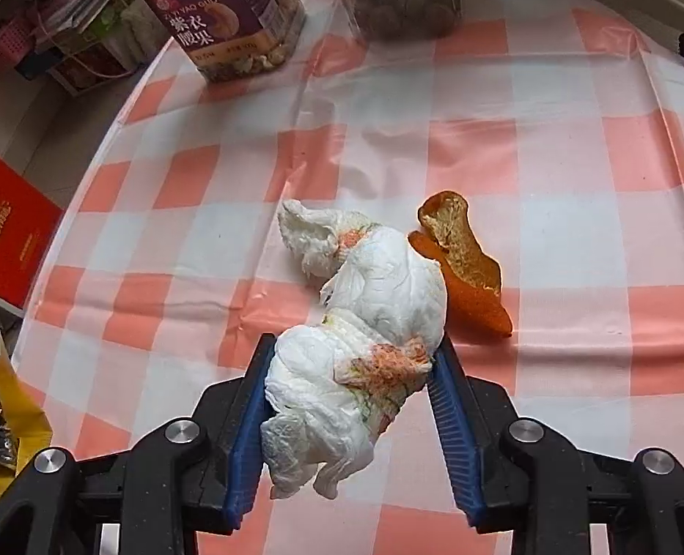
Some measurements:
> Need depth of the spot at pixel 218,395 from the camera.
9.6 centimeters
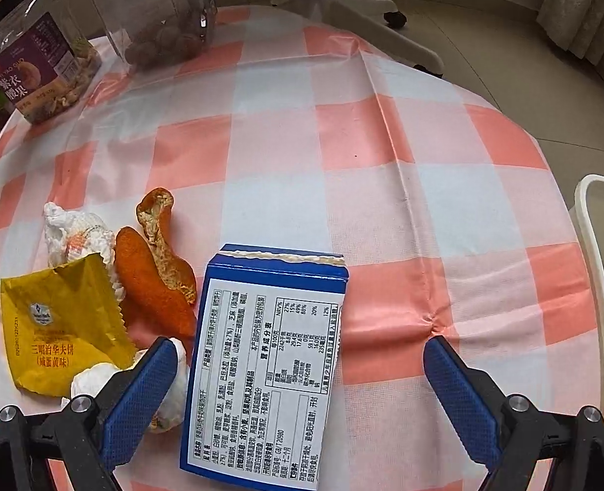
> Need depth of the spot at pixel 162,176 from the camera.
17.6 centimeters
